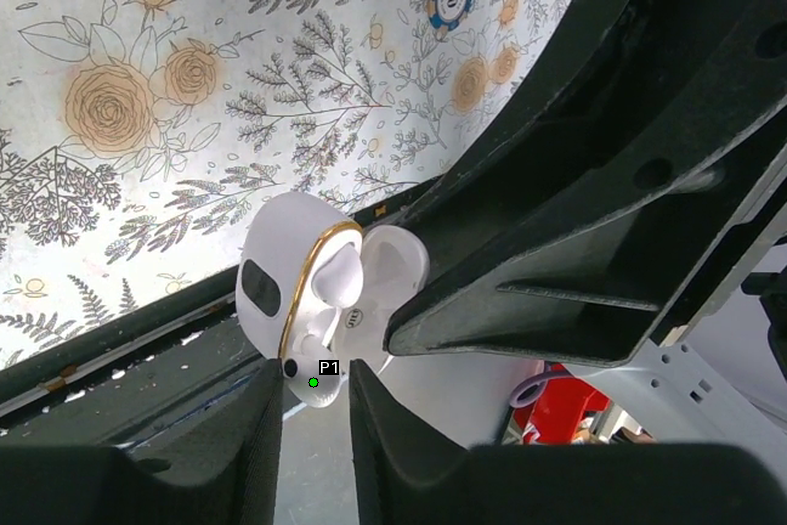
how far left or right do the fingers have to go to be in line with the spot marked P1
Left by 0.001 m

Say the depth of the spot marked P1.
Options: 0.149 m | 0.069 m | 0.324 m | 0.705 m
0.149 m

